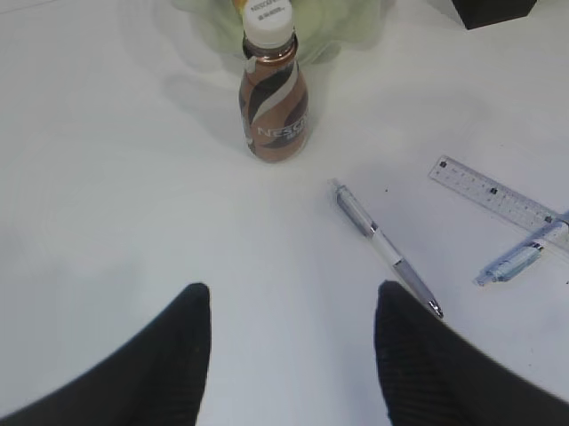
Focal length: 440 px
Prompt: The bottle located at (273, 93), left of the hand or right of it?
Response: The answer is left.

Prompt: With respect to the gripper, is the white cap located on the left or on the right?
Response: I'm going with left.

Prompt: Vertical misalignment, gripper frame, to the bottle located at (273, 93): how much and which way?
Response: Around 30 mm up, I think.

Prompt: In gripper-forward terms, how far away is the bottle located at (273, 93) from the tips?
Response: Looks like 225 mm.

